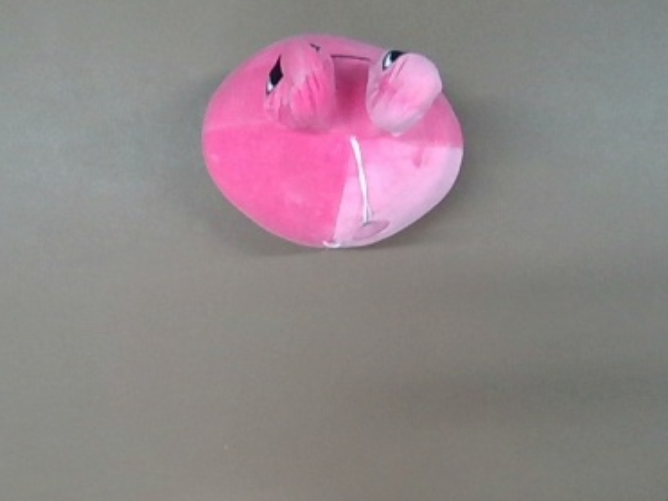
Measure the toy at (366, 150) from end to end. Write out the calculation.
Physical size ≈ 18.4 cm
Opposite edges: (207, 115), (457, 171)
Apparent size = √((457 - 207)² + (171 - 115)²) = 256 px
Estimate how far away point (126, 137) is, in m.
0.59
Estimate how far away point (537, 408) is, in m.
0.62
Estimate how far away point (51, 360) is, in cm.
63.3
